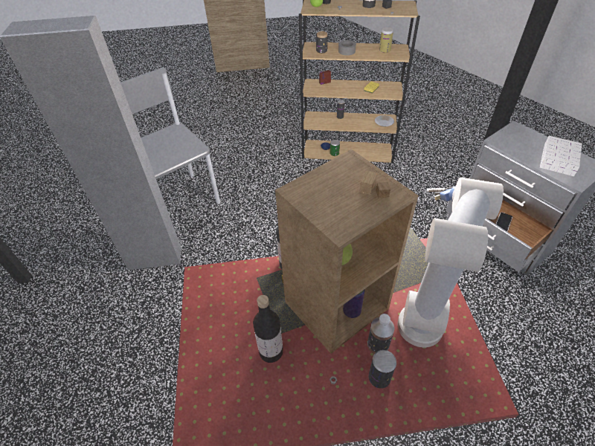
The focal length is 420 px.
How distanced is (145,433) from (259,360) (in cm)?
101.3

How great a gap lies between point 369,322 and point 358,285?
26.5 centimetres

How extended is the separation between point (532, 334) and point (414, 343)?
1.271m

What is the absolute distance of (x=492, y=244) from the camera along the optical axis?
2340 mm

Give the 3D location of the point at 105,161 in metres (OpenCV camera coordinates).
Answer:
(-0.902, -0.288, 1.947)

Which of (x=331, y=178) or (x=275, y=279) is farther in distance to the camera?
(x=275, y=279)

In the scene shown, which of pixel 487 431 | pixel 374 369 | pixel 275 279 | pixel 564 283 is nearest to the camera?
pixel 374 369

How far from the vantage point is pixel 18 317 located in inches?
92.36

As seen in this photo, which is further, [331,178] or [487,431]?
[487,431]

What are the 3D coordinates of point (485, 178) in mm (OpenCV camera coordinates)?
(1055, -249, 2332)

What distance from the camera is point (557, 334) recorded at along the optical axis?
219.3 centimetres

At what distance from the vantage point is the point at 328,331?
4.012ft

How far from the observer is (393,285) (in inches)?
50.79

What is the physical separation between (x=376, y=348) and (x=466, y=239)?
491 millimetres

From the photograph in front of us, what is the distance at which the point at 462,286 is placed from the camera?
7.901ft

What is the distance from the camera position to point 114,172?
199.7cm

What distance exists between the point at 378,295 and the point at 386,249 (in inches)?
9.33

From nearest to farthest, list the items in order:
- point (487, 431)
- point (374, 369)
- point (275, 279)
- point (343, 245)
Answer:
point (343, 245)
point (374, 369)
point (275, 279)
point (487, 431)

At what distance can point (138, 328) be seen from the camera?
228.2 cm

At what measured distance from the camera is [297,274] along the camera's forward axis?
47.25 inches

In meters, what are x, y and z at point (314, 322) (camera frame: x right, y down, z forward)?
(0.054, 0.309, 1.282)

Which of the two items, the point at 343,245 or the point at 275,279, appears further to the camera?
the point at 275,279

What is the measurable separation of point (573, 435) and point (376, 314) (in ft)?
4.162
